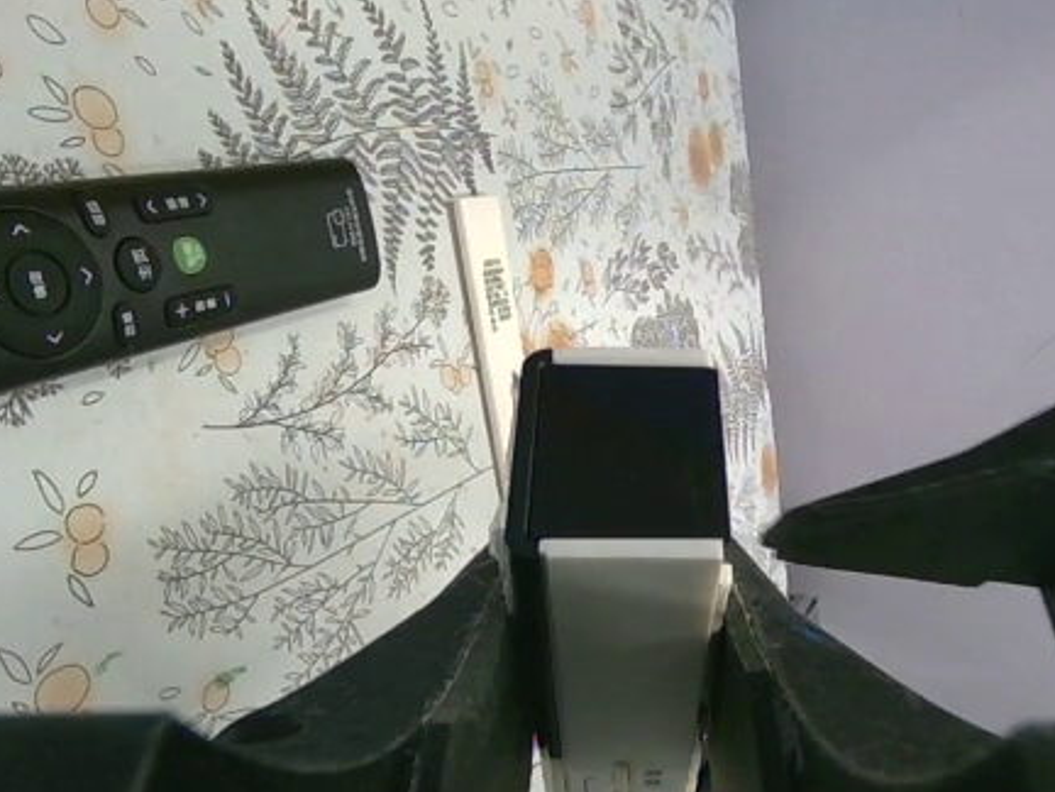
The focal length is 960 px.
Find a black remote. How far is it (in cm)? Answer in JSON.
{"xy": [10, 287], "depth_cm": 18.5}
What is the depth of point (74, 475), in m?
0.212
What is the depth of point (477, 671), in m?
0.090
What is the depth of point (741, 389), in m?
0.670
